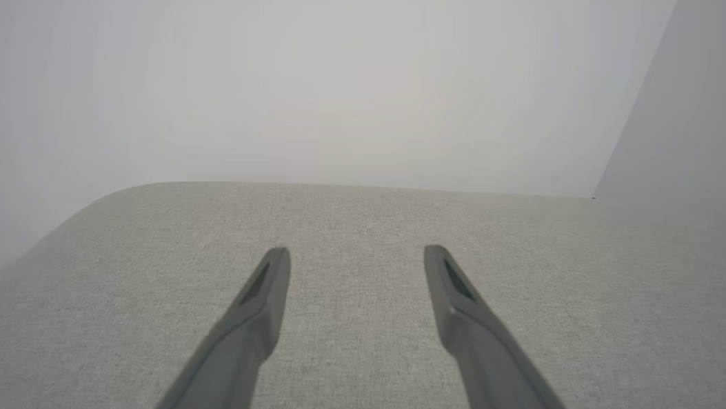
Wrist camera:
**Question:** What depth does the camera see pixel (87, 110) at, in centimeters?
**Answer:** 61.0 centimeters or so.

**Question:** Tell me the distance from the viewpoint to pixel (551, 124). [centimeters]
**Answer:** I'd estimate 66.2 centimeters.

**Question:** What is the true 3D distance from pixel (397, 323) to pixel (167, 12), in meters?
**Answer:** I get 0.609 meters.

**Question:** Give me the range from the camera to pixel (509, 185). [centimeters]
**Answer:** Maybe 72.5 centimeters.

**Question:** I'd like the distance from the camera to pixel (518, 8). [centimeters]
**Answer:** Looks like 56.1 centimeters.

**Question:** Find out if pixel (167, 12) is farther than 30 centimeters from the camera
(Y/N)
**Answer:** Y

